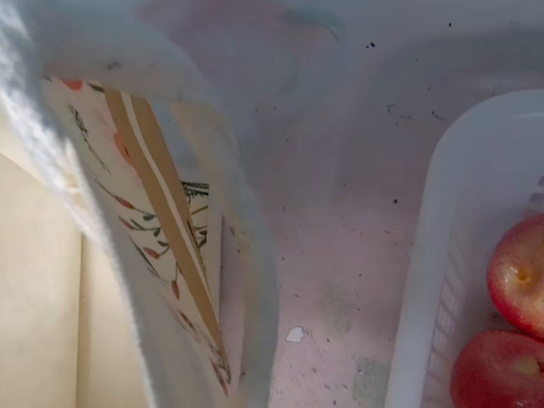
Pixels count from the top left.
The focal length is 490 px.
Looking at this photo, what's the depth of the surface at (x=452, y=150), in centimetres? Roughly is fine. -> 25 cm
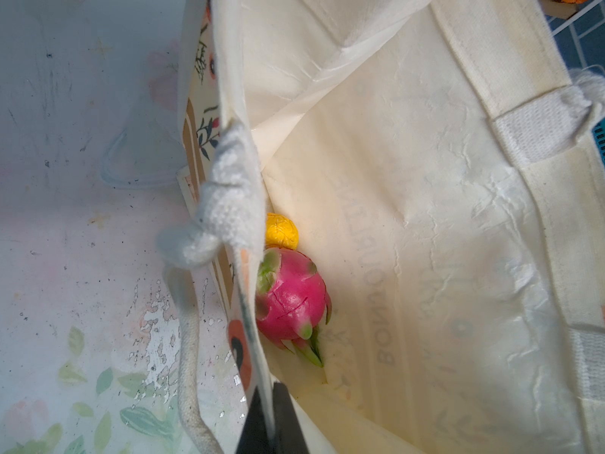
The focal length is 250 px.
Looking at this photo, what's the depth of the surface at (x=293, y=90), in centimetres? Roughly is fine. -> 18 cm
